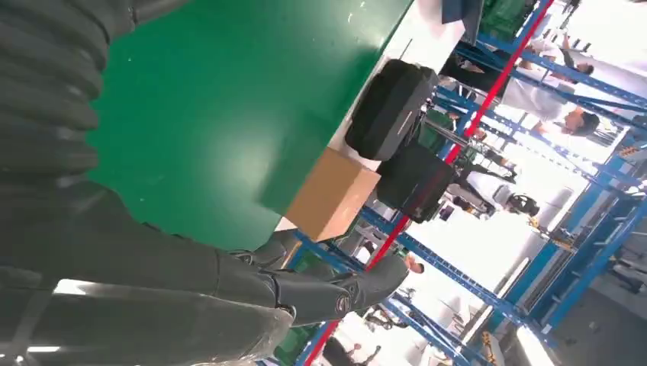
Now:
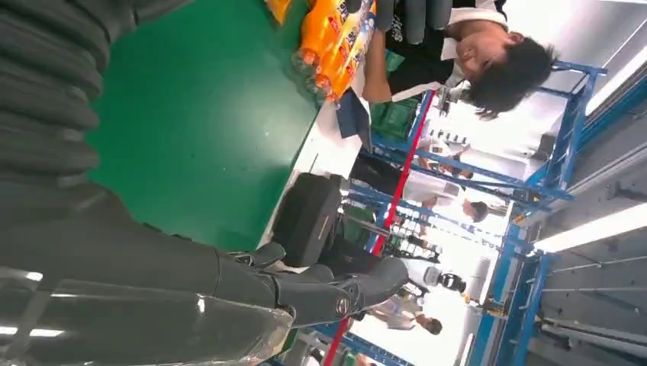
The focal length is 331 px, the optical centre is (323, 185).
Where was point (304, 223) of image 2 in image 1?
[386, 114]
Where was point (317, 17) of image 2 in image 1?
out of view
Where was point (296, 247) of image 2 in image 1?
[373, 139]
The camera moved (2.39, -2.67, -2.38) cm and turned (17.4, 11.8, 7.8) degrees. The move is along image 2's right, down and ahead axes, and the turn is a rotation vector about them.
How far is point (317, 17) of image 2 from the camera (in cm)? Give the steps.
Match in image 1: out of view, so can't triangulate
Depth: about 61.9 cm
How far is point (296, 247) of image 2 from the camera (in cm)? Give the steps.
Match in image 1: (373, 139)
Lens distortion: small
Corrected for the turn = (373, 139) rotated by (-17.4, -11.8, -7.8) degrees = (304, 239)
Parallax in x = 304 - 296 = 8 px, too small to triangulate
Depth: about 84.9 cm
